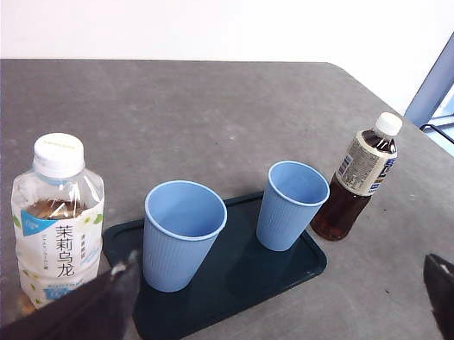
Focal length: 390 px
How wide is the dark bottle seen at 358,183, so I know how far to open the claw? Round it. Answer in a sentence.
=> From the image, the width of the dark bottle seen at 358,183 is estimated at 6 cm.
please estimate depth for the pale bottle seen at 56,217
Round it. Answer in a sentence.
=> The depth at the pale bottle seen at 56,217 is 28 cm.
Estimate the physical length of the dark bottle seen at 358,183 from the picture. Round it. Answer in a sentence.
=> From one end to the other, the dark bottle seen at 358,183 is roughly 21 cm.
